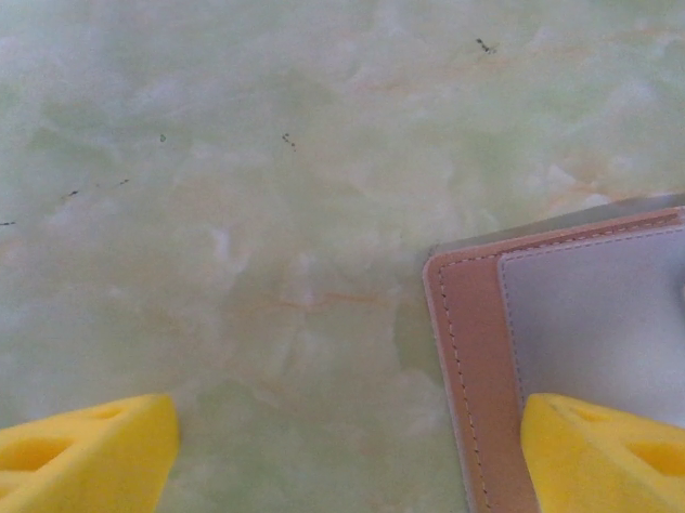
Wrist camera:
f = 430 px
Who's farther from the camera here, point (137,416) or point (276,122)?
A) point (137,416)
B) point (276,122)
B
Straight-line distance, point (137,416) to point (596,347)?
A) 16 cm
B) 26 cm
C) 10 cm
C
What is the distance between the camera and point (596,347)?
A) 29 cm
B) 14 cm
C) 10 cm
D) 20 cm
C
Please give distance of point (276,122) from point (124,337). Answer in cm. A rough figure will do.
6 cm.
From where this photo was taken, how far away is point (578,496)?
A) 7 cm
B) 4 cm
A
